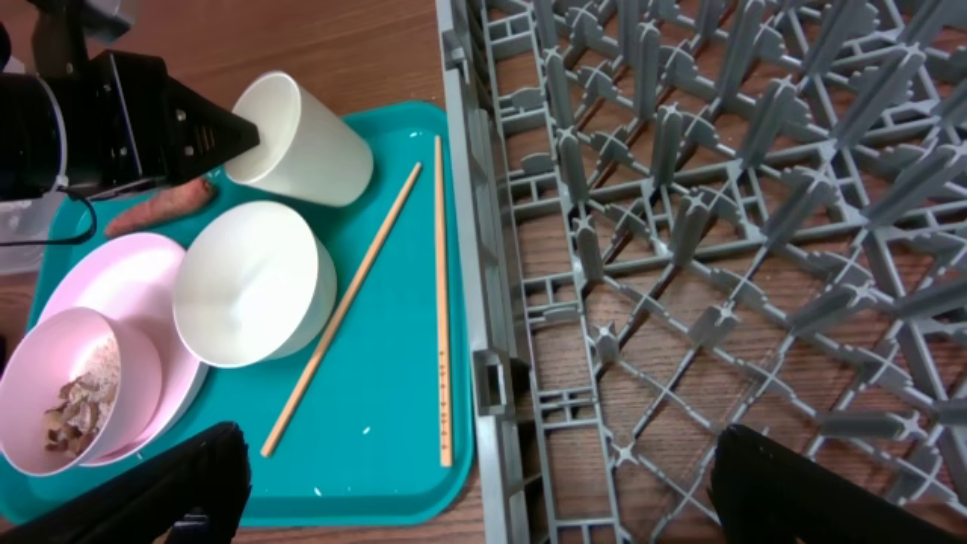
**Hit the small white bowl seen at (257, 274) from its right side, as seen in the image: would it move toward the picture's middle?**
No.

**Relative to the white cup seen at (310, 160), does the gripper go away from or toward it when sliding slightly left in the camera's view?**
Toward.

